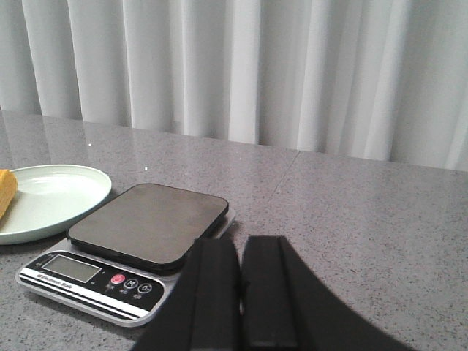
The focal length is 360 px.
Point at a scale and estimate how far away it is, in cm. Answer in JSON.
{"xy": [114, 270], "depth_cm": 34.1}
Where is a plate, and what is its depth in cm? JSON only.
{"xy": [55, 195], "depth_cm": 51.1}
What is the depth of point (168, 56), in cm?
81.7
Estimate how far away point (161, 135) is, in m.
0.785
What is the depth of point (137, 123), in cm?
86.3
